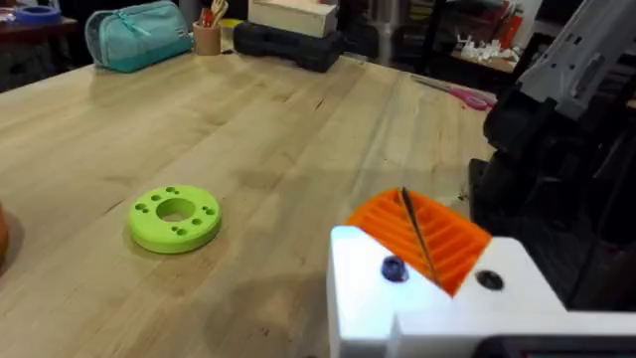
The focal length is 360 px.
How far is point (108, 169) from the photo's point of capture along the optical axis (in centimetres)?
43.1

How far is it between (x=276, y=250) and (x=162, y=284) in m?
0.110

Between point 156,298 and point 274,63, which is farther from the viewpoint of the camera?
point 274,63

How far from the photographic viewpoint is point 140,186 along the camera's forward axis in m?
0.415

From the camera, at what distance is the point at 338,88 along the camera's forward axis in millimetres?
753

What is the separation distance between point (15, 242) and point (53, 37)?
3.662ft

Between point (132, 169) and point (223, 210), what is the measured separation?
5.19 inches

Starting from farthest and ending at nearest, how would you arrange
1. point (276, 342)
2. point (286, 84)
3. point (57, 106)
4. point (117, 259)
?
point (286, 84) → point (57, 106) → point (117, 259) → point (276, 342)

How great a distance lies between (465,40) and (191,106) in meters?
1.426

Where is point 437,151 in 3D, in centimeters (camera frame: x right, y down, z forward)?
(20.1, -5.1, 59.3)

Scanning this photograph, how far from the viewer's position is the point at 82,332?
0.893 ft

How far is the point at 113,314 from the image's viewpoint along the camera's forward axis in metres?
0.287

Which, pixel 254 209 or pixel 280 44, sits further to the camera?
pixel 280 44

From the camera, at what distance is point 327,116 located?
637 millimetres

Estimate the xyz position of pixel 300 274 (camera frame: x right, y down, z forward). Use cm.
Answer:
(-1.4, 8.8, 34.6)

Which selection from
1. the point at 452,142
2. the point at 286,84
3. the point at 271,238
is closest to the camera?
the point at 271,238

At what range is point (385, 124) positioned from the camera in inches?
25.41

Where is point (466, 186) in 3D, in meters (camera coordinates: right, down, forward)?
(0.216, 0.005, 0.517)

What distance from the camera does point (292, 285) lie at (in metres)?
0.335

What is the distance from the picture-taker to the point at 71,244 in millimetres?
336

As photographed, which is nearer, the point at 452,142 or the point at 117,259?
the point at 117,259

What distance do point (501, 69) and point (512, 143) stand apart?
50.97 inches

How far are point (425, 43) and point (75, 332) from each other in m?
1.592
